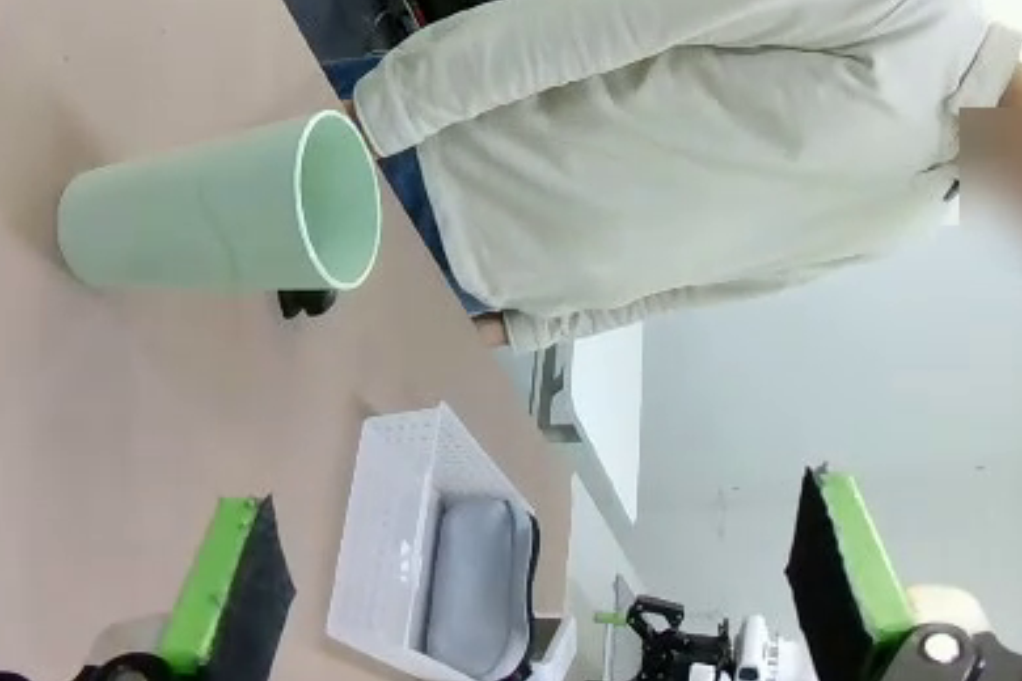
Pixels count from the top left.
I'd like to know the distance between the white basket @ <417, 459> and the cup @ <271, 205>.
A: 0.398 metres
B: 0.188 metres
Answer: A
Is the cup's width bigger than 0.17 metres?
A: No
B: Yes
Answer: A
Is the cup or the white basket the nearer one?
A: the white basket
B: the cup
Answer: B
